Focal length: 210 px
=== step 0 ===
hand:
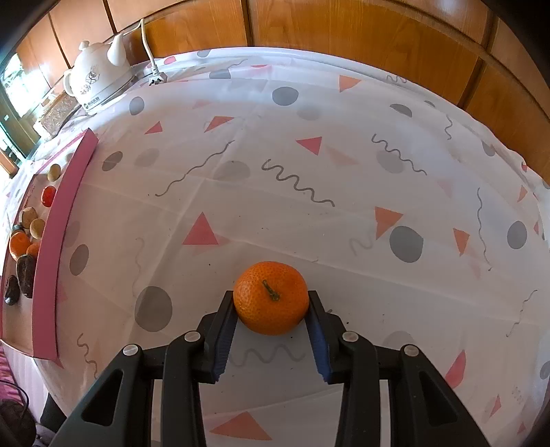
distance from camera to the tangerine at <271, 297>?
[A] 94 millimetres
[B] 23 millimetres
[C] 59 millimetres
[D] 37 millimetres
A

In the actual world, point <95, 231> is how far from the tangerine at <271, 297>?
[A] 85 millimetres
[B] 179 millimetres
B

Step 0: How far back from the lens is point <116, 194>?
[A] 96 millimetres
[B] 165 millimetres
B

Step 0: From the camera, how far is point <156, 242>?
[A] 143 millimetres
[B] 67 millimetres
A

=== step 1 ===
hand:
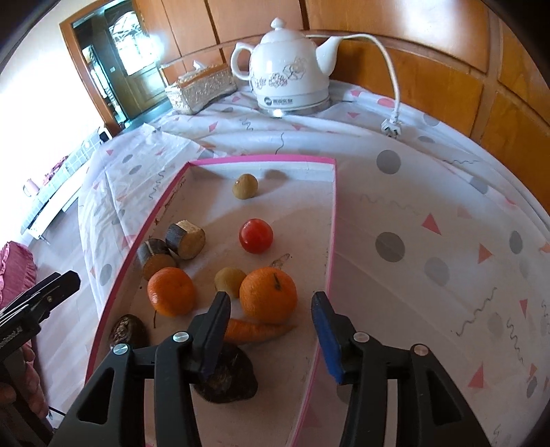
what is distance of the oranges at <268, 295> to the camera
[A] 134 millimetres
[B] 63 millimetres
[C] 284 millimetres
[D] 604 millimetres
A

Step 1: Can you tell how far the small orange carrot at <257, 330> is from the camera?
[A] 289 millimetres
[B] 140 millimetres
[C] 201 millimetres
B

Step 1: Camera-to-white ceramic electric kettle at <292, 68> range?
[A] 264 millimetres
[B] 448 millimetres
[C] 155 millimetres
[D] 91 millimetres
A

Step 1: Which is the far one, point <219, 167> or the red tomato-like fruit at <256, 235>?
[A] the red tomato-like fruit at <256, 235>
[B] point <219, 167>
B

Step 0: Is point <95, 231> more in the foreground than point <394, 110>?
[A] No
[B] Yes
B

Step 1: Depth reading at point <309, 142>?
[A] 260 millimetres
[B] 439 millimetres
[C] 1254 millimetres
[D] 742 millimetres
A

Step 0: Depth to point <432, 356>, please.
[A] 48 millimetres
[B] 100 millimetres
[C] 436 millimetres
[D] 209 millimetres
B

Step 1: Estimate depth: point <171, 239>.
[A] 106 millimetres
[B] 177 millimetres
B

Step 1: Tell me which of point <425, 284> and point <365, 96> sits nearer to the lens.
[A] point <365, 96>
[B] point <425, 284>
B

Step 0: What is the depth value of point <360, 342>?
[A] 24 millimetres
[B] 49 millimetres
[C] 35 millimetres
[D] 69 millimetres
D

